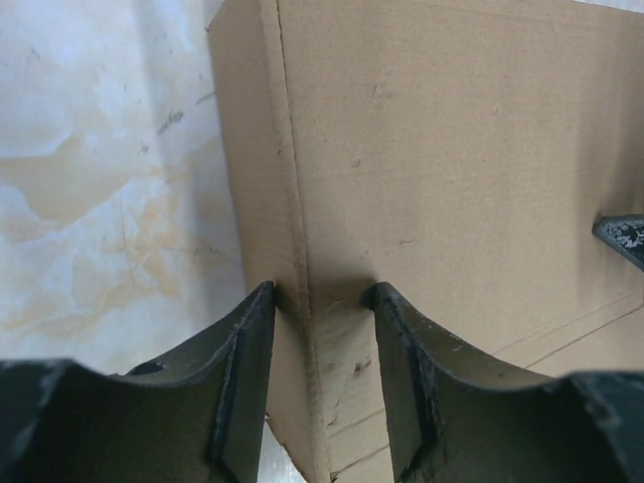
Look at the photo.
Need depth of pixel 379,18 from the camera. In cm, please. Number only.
13.3
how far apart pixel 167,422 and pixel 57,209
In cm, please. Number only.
12.6
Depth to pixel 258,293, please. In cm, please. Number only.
13.2
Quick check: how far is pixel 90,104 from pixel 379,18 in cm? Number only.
11.0
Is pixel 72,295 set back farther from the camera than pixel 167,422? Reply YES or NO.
YES
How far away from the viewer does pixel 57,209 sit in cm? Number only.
14.4
